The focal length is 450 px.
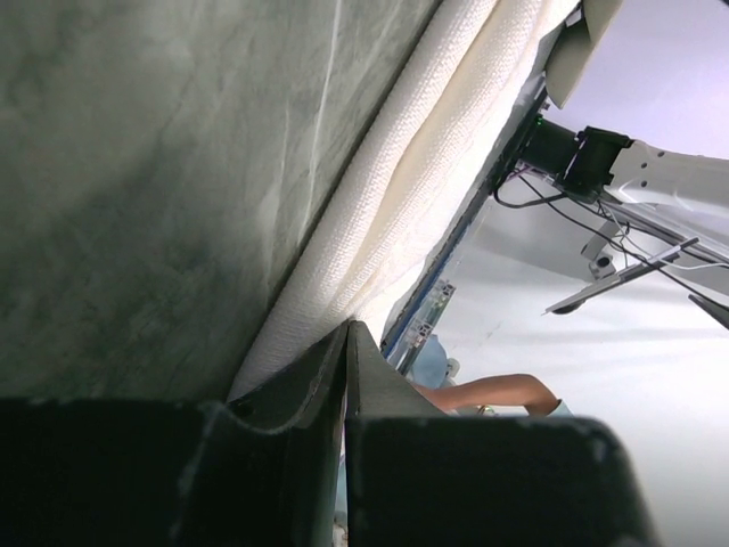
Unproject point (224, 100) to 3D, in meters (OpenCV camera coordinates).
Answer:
(-0.017, -0.021, 0.054)

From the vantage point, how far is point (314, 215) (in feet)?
0.326

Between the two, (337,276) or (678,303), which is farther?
(678,303)

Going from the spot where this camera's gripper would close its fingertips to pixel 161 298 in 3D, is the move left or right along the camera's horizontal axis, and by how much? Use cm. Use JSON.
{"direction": "left", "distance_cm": 2.2}

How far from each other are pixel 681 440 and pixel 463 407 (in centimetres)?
106.0

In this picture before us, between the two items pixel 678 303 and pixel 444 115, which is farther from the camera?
pixel 678 303

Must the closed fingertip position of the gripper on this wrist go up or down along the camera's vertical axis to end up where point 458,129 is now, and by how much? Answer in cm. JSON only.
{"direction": "up", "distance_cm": 5.6}

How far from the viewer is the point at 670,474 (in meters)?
1.707

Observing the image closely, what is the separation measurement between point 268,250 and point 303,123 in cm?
2.5

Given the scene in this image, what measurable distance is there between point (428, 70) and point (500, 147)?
409 millimetres

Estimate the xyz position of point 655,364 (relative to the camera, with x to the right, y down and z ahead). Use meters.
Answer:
(0.913, 0.274, 1.376)

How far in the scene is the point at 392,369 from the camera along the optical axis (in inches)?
3.91

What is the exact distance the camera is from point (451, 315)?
176.5cm

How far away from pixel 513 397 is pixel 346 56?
1131 mm

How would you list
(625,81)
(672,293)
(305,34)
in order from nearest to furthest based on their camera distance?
(305,34)
(625,81)
(672,293)

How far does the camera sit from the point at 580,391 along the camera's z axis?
1.661 m

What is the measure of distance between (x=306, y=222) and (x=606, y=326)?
4.932ft

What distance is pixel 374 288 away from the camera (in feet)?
0.449

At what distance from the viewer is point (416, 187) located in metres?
0.117

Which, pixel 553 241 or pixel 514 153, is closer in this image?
pixel 514 153

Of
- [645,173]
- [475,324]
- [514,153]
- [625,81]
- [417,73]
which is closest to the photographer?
[417,73]

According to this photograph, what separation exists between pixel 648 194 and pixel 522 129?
0.170 meters

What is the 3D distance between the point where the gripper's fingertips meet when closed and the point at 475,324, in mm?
1644

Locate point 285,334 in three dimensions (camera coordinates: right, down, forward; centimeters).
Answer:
(-1.8, 1.4, 10.6)

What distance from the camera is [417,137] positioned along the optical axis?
11.4 cm

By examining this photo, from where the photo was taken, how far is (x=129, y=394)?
67 millimetres

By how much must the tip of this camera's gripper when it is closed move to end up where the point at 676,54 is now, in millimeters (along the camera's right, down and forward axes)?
(500, -368, 546)
